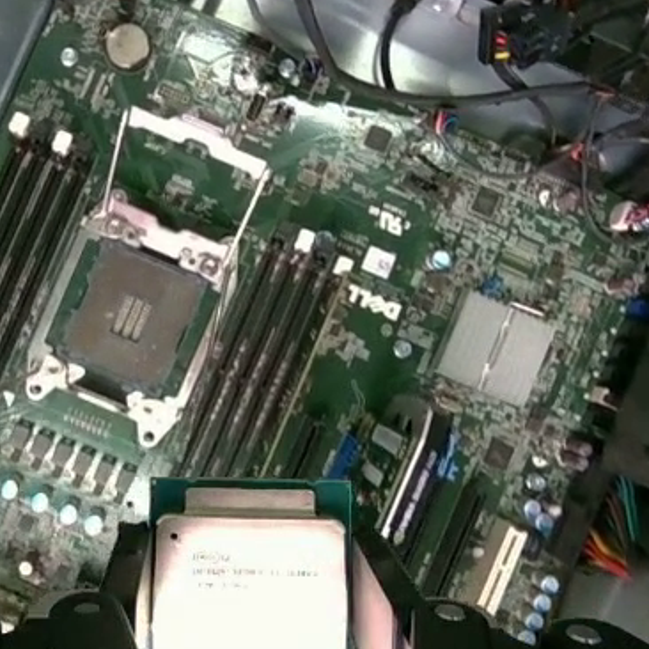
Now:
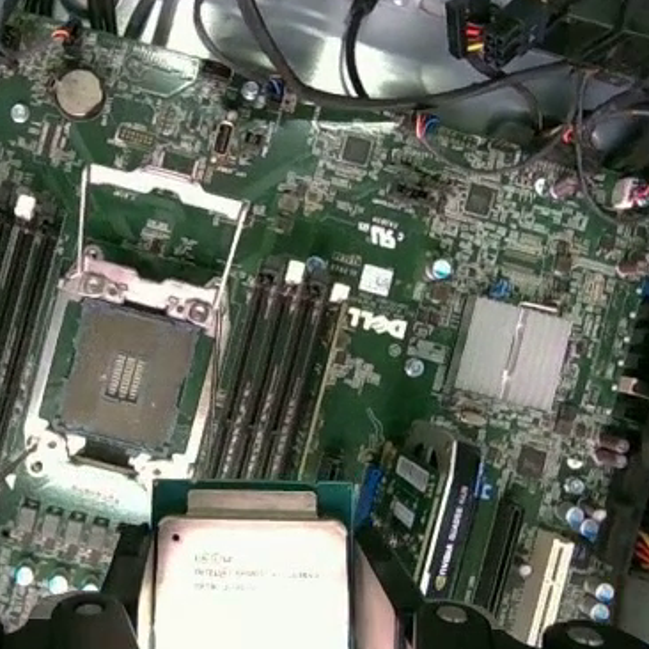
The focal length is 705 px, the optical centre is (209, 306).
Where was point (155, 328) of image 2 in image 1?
[165, 276]
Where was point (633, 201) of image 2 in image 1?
[629, 224]
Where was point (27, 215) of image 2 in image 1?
[63, 151]
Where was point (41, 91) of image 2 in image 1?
[92, 39]
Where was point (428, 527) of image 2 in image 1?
[394, 484]
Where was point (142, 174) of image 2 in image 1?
[178, 123]
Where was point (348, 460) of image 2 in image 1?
[328, 426]
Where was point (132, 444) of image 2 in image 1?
[128, 380]
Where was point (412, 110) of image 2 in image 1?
[434, 108]
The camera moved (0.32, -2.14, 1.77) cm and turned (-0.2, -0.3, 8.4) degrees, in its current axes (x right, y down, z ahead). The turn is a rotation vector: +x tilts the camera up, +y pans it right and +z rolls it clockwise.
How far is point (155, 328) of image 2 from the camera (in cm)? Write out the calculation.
Match in image 1: (165, 276)
Lens distortion: small
Without the rotation = (165, 276) rotated by (0.2, 0.3, -8.4) degrees = (165, 280)
Disparity in y = 280 - 328 = -48 px
Pixels from centre = 280 - 306 = -26 px
Depth = (focal length * move down - pixels from centre * move ahead) / disparity = (705 * (-2.14) - (-26) * 1.77) / (-48) = (-1508.7 - (-46.02)) / (-48) = -1462.68 / (-48) = 30.5 cm
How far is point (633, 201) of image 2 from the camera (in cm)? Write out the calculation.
Match in image 1: (629, 224)
Lens distortion: small
Without the rotation = (629, 224) rotated by (0.2, 0.3, -8.4) degrees = (617, 160)
Disparity in y = 160 - 201 = -41 px
Pixels from centre = 160 - 306 = -146 px
Depth = (focal length * move down - pixels from centre * move ahead) / disparity = (705 * (-2.14) - (-146) * 1.77) / (-41) = (-1508.7 - (-258.42)) / (-41) = -1250.28 / (-41) = 30.5 cm
